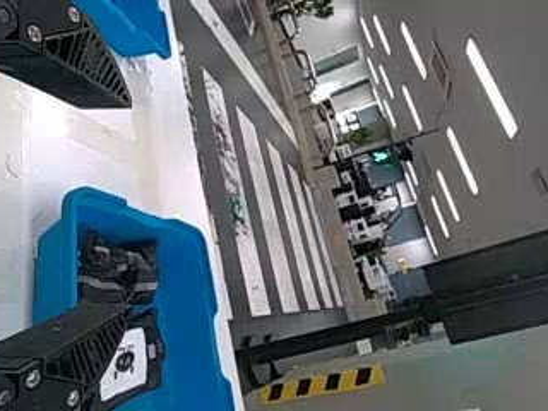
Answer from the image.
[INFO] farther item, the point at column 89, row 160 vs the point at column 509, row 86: The point at column 509, row 86
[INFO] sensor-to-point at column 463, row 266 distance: 1.58 meters
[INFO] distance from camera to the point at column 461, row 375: 2.05 meters
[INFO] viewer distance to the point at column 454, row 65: 5.16 meters
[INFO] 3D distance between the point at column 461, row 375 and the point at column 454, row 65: 4.47 meters
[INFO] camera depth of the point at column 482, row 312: 1.50 meters
